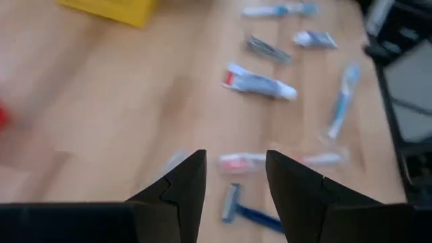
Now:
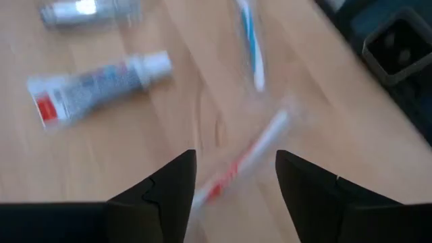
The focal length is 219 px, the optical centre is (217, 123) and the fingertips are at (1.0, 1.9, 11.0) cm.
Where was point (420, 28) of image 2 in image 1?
out of view
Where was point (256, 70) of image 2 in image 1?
[333, 126]
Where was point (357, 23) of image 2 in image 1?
[407, 148]
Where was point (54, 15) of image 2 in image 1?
[251, 41]
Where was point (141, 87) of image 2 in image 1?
[274, 96]
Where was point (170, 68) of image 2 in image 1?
[294, 98]
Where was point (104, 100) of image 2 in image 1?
[257, 91]
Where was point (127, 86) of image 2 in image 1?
[270, 92]
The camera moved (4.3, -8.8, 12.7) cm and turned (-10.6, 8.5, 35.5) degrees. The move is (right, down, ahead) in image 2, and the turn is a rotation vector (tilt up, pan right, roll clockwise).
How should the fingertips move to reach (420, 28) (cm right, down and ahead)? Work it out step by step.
In image 1: out of view, so can't triangulate
Depth by eye ~ 15.9 cm
Right of the camera ~ 14.9 cm
Down from the camera ~ -7.0 cm
From the fingertips = (right, down, depth) - fingertips = (14.9, -7.0, 15.9) - (1.0, 1.9, 11.0) = (13.9, -8.9, 4.9) cm
Would the fingertips close on that exact spot? no
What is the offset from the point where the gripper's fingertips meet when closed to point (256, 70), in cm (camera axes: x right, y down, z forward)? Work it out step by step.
In image 1: (333, 126)
Lens distortion: small
Without the rotation = (333, 126) rotated by (10.6, -8.5, -35.5) degrees = (269, 31)
Parallax in y = 31 - 70 = -39 px
Pixels from centre = 31 - 123 = -92 px
Depth = (focal length * move down - pixels from centre * move ahead) / parallax = (219 * (-8.8) - (-92) * 12.7) / (-39) = (-1927.2 - (-1168.4)) / (-39) = -758.8 / (-39) = 19.5 cm
Right of the camera = (x - centre x) * depth / focal length = (256 - 217) * 19.5 / 219 = 3.5 cm
Down from the camera = (y - centre y) * depth / focal length = (70 - 123) * 19.5 / 219 = -4.7 cm
From the fingertips = (right, down, depth) - fingertips = (3.5, -4.7, 19.5) - (1.0, 1.9, 11.0) = (2.5, -6.6, 8.5) cm
Would the fingertips close on that exact spot? no
